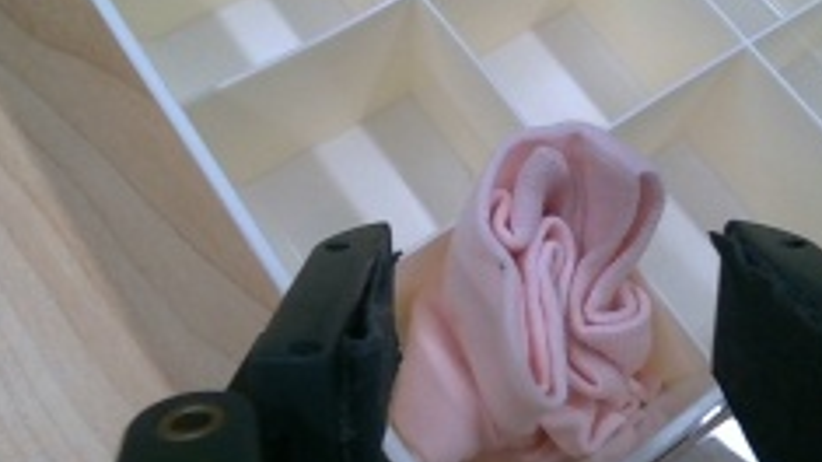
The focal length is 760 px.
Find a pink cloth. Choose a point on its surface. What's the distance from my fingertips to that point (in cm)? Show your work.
Where the fingertips would meet: pixel (552, 271), depth ≈ 11.2 cm
Pink cloth: pixel (526, 386), depth ≈ 14.6 cm
Forward = object depth − fingertip depth = 14.6 − 11.2 = 3.4 cm
Right of the fingertips ≈ -0.2 cm
Down from the fingertips ≈ 2.4 cm
Distance = √(forward² + right² + down²) = √(3.4² + (-0.2)² + 2.4²) = 4.2 cm
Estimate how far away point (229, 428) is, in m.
0.064
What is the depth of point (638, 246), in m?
0.160
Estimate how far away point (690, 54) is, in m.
0.218
